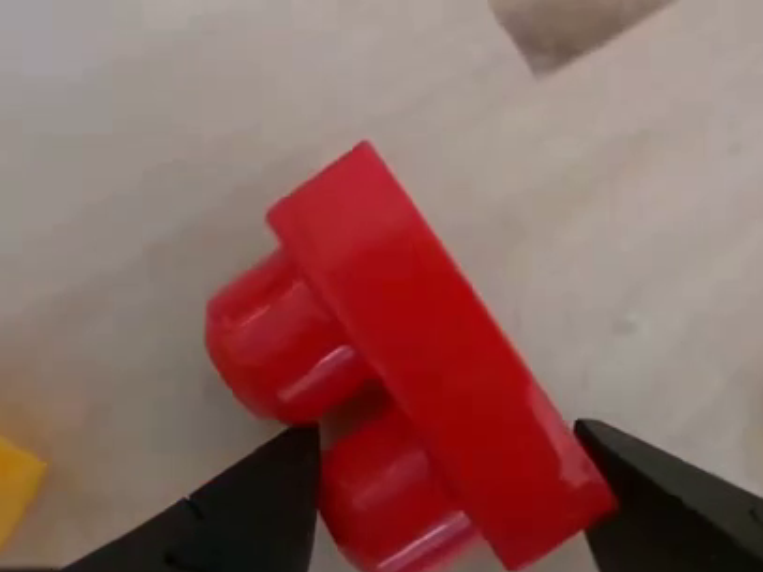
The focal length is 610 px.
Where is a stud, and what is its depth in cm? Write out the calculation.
Pixel: (344, 477)
Endpoints: (343, 433), (425, 569)
Apparent size = √((425 − 343)² + (569 − 433)²) = 159 px
True size ≈ 2.5 cm
Depth = focal length × true size ÷ apparent size = 610 × 2.5 ÷ 159 = 9.6 cm
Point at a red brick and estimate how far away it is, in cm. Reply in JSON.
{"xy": [411, 376], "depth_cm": 8.5}
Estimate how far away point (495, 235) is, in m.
0.12
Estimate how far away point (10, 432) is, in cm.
11.1
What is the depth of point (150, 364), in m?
0.11
